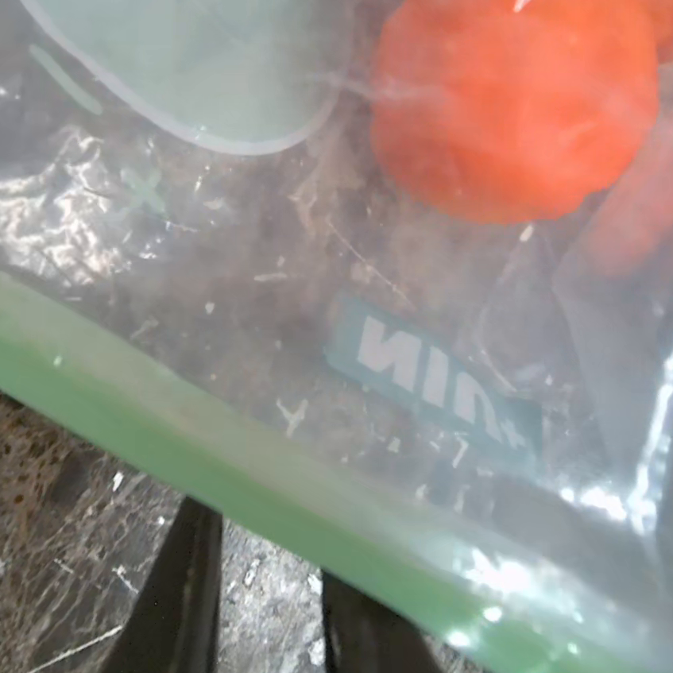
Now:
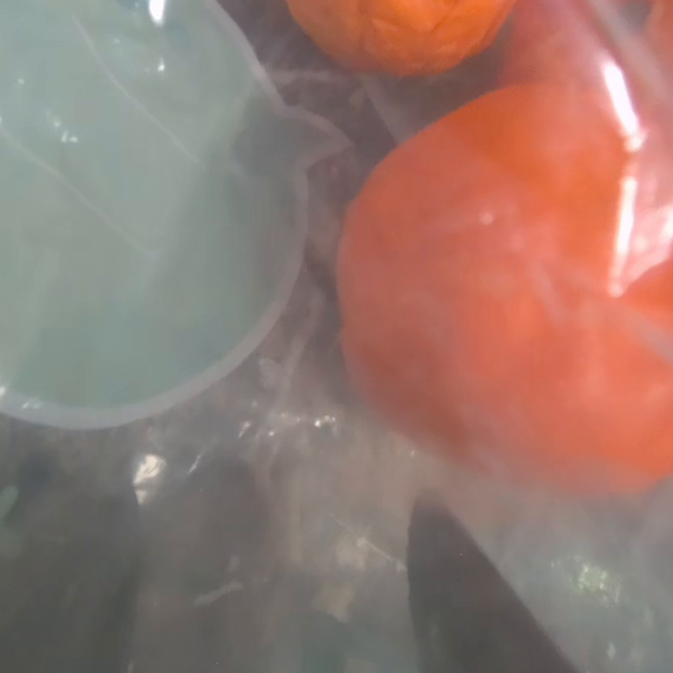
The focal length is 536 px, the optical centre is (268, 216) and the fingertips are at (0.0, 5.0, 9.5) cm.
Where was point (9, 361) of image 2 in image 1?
[156, 93]
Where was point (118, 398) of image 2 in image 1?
[222, 135]
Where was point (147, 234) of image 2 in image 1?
[238, 31]
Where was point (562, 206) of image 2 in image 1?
out of view
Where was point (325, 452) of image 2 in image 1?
[349, 206]
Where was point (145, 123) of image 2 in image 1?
out of view
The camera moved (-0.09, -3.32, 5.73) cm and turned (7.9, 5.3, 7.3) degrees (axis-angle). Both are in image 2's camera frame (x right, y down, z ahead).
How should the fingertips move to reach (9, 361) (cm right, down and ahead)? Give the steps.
In image 1: (156, 93)
Lens distortion: small, but non-square pixels can throw off triangulation
Estimated depth ≈ 10.6 cm
Right of the camera ≈ -5.1 cm
Down from the camera ≈ 2.7 cm
Offset = (right, down, depth) - fingertips = (-5.1, 2.7, 10.6) - (0.0, 5.0, 9.5) = (-5.1, -2.3, 1.1) cm
Is that point where the fingertips would close? no
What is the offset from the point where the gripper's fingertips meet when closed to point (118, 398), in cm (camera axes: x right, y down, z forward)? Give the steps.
In image 1: (222, 135)
Lens distortion: small, but non-square pixels can throw off triangulation
Estimated depth ≈ 11.2 cm
Right of the camera ≈ -3.1 cm
Down from the camera ≈ 3.6 cm
Offset = (right, down, depth) - fingertips = (-3.1, 3.6, 11.2) - (0.0, 5.0, 9.5) = (-3.1, -1.4, 1.7) cm
Is that point where the fingertips would close? no
